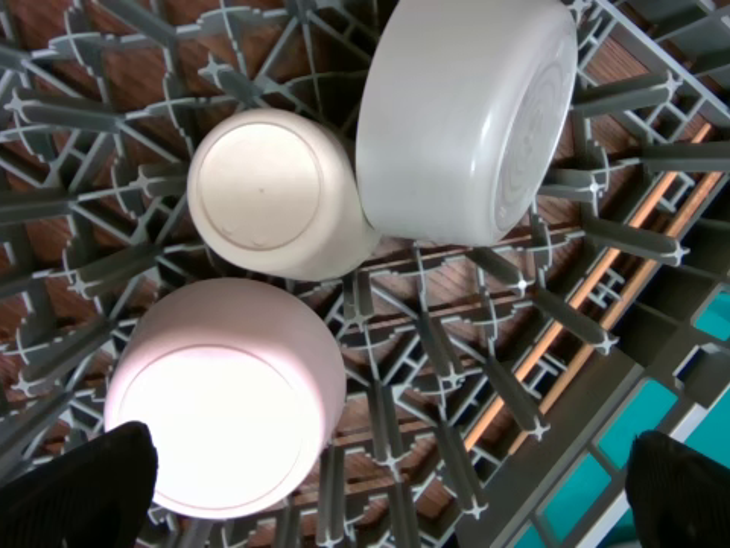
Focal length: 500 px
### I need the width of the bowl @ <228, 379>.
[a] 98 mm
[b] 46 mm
[a] 98 mm

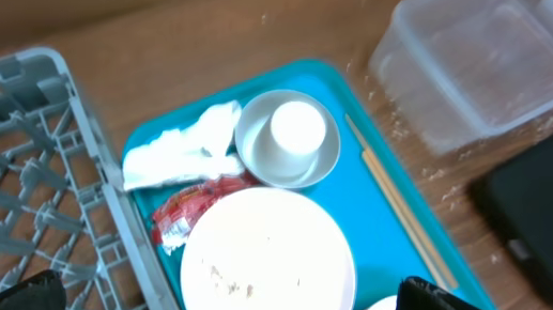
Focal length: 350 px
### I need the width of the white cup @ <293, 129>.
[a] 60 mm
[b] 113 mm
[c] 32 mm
[a] 60 mm

